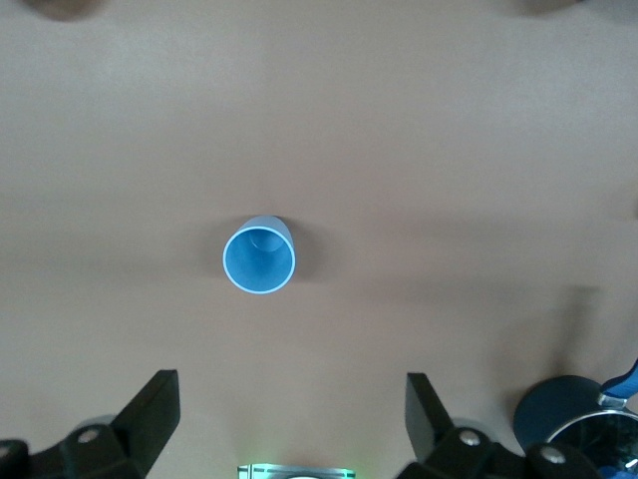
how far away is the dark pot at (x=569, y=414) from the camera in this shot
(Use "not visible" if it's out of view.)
The dark pot at (x=569, y=414) appears at a camera distance of 52.6 cm.
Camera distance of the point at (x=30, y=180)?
The depth of the point at (x=30, y=180) is 50.2 cm.
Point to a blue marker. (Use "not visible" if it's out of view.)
not visible
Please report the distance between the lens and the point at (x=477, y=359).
Relative to the camera, the point at (x=477, y=359) sits at a depth of 58.3 cm.
